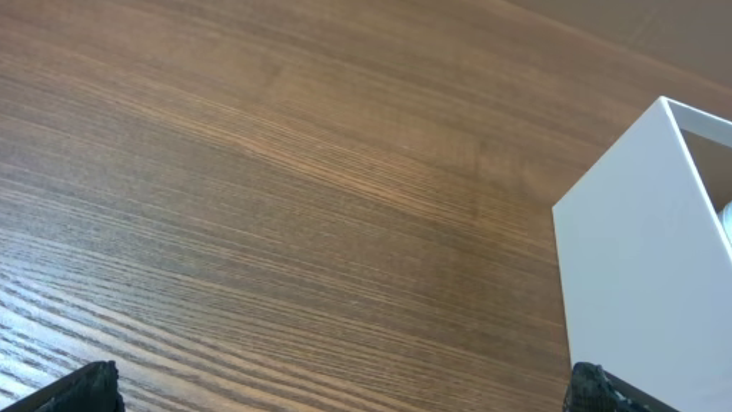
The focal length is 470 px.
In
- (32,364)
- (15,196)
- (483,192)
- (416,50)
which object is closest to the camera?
(32,364)

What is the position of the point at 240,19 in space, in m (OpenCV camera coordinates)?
(-0.104, -0.155, 0.385)

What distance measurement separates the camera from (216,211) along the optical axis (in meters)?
0.259

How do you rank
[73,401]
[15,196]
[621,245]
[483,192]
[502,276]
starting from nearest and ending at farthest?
1. [73,401]
2. [15,196]
3. [621,245]
4. [502,276]
5. [483,192]

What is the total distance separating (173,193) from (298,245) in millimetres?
76

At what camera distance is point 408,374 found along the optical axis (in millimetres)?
230

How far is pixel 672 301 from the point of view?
210mm

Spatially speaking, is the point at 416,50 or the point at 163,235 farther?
the point at 416,50

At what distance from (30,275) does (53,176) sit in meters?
0.061

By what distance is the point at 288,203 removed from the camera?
0.276 meters

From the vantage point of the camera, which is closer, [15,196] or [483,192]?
[15,196]

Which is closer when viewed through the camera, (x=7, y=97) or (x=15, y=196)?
(x=15, y=196)

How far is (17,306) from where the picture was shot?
196 mm

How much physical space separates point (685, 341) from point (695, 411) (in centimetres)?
2.8

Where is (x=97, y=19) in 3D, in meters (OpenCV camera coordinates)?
(-0.197, -0.137, 0.335)

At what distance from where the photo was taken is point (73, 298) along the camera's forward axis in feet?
0.674

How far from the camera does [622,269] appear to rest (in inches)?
9.75

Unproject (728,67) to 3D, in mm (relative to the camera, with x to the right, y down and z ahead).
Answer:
(440, -167, 585)

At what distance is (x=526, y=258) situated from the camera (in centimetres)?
30.4

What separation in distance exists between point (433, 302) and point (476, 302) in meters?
0.028

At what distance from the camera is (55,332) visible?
194 millimetres

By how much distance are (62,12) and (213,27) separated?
106mm

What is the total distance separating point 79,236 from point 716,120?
13.86 inches
